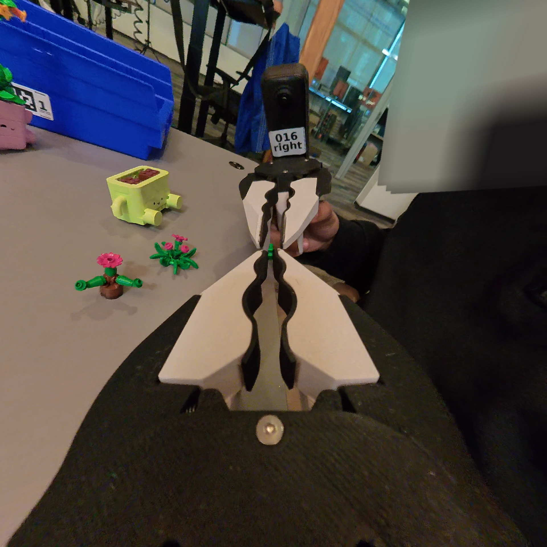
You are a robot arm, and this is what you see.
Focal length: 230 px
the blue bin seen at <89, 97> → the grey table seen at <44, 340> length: 0.31 meters.
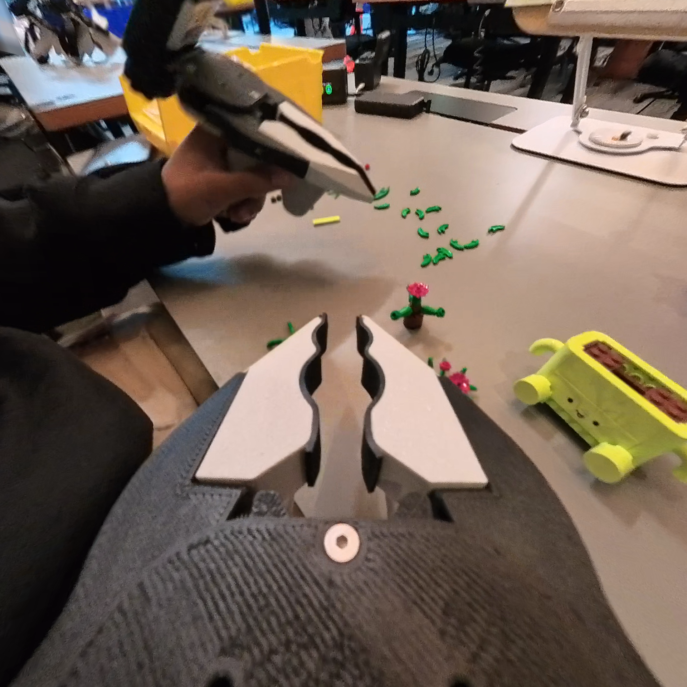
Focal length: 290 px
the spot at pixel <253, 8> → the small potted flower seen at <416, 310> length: 4.66 meters.
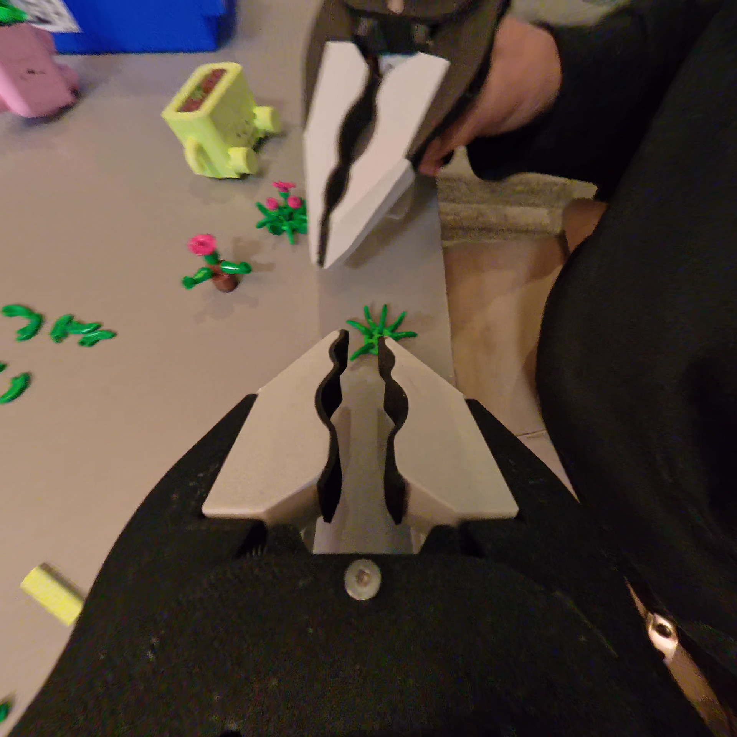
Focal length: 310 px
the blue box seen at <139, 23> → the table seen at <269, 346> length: 0.33 meters.
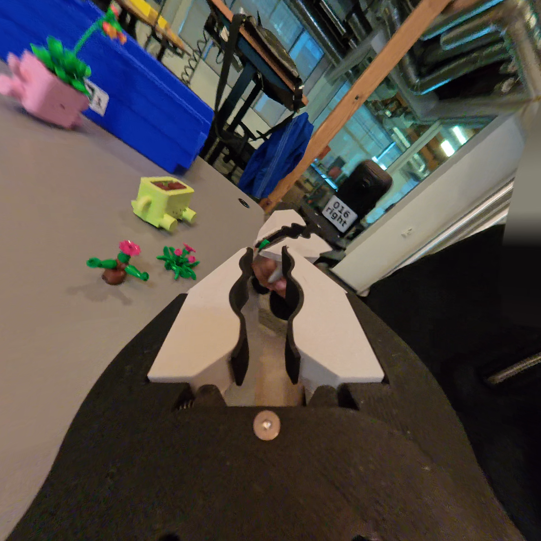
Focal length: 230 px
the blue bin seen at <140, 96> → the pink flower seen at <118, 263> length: 0.28 meters.
